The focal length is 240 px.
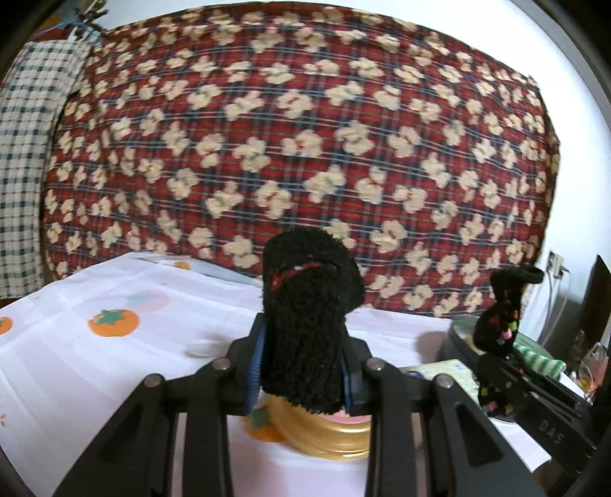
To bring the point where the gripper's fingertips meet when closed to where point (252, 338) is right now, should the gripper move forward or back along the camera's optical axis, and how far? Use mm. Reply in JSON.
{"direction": "back", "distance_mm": 39}

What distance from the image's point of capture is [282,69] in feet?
1.268

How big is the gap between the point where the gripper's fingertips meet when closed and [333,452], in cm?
11.1

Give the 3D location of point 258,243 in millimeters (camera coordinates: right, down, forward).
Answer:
(-84, -38, 477)

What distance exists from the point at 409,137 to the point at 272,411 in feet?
1.704

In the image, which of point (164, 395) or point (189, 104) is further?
point (189, 104)

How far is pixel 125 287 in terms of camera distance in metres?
0.351

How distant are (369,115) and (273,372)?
1.580ft

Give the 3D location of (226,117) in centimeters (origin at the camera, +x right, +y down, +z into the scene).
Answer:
(-15.0, -29.7, 40.0)

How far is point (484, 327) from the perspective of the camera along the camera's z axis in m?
0.124

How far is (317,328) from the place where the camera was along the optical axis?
8.7 cm

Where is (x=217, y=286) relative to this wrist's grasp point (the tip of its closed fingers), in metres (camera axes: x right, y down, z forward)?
(-0.174, 0.017, 0.343)

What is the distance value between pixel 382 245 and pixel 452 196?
0.205 meters

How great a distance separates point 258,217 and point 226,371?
407 mm

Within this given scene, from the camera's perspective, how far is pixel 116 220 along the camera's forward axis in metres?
0.512

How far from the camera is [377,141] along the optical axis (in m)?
0.409

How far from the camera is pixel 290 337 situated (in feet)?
0.283

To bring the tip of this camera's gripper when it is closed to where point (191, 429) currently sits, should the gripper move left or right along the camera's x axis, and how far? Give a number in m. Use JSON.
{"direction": "left", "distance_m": 0.030}

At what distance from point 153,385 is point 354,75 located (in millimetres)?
582

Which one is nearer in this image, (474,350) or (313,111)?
(474,350)

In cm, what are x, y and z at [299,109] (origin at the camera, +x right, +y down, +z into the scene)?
(0.0, -30.3, 39.4)

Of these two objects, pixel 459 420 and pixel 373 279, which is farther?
pixel 373 279

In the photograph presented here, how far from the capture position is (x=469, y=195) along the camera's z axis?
1.383ft

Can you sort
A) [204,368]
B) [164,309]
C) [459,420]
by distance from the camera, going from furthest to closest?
1. [164,309]
2. [204,368]
3. [459,420]

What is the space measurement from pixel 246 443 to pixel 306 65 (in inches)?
25.13

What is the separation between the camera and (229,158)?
426mm

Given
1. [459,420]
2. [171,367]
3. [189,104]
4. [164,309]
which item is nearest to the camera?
[459,420]
